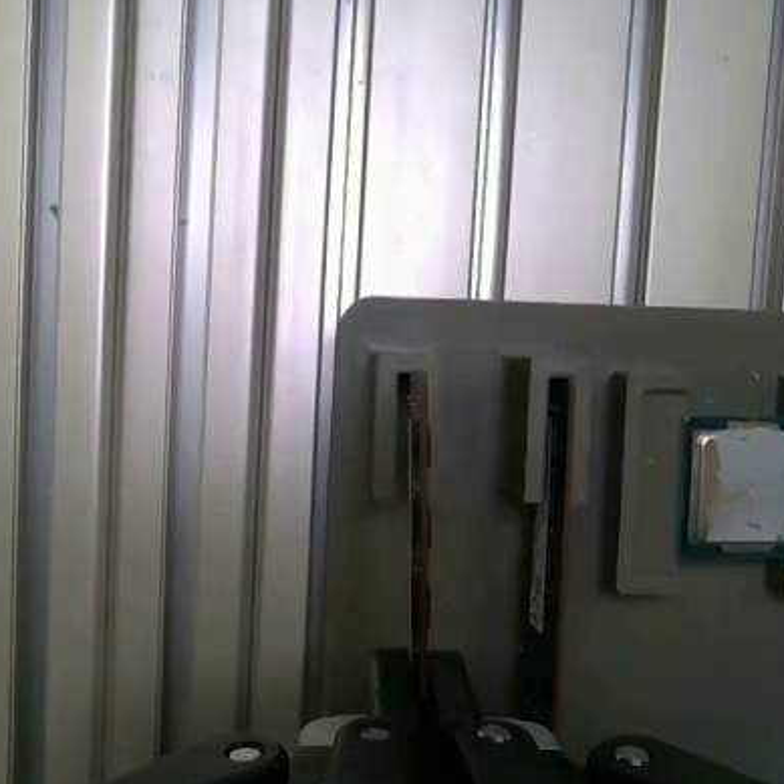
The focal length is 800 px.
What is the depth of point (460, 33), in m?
0.21
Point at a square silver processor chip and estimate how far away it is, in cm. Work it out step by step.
Position in the image: (750, 468)
Opposite edges: (748, 551), (752, 422)
Apparent size = √((752 − 748)² + (551 − 422)²) = 129 px
Actual size ≈ 3.3 cm
Depth = focal length × actual size / apparent size = 800 × 3.3 / 129 = 20.5 cm
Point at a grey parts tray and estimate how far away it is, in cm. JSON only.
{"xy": [772, 666], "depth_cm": 21.3}
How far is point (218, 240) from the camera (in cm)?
20.8
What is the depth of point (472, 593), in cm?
20.8
